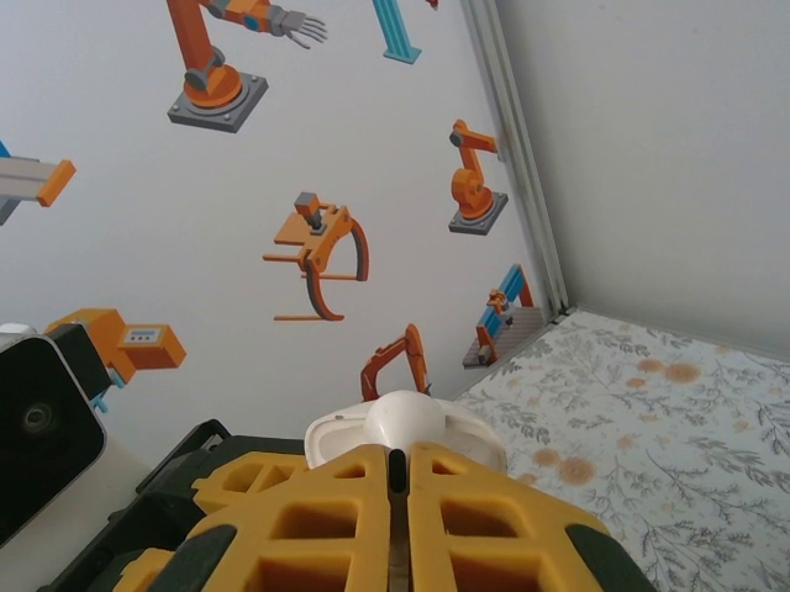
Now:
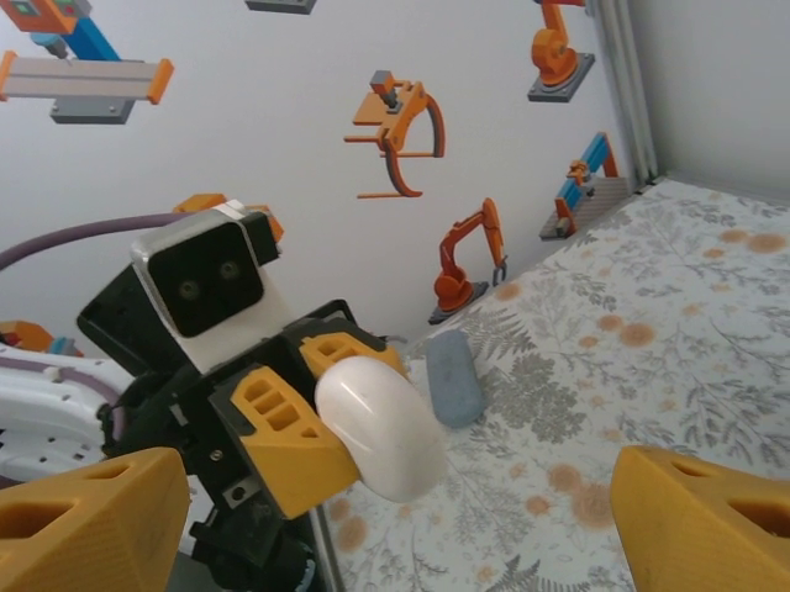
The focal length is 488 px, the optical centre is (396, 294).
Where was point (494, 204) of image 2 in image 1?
[417, 330]
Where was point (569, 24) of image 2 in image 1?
[484, 166]
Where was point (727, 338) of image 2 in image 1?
[667, 473]
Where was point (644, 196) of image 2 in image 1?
[561, 326]
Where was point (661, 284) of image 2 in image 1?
[591, 414]
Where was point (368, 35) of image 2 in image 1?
[295, 158]
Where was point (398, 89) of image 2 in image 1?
[322, 211]
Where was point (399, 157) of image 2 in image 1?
[321, 278]
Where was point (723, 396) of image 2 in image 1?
[679, 541]
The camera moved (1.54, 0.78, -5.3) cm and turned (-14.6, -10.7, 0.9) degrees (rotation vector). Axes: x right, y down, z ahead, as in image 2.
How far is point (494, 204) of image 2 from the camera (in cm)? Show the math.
Same point in image 1: (417, 330)
Lens distortion: small
Corrected for the turn = (417, 330) rotated by (14.6, 10.7, -0.9) degrees = (511, 202)
Shift in x = 511 - 494 = 17 px
Pixels from centre = 511 - 396 = 115 px
Depth = (focal length · move right - pixels from centre · move ahead) / shift = (488 · 1.54 - 115 · (-5.3)) / 17 = (751.52 - (-609.5)) / 17 = 1361.02 / 17 = 80.1 cm
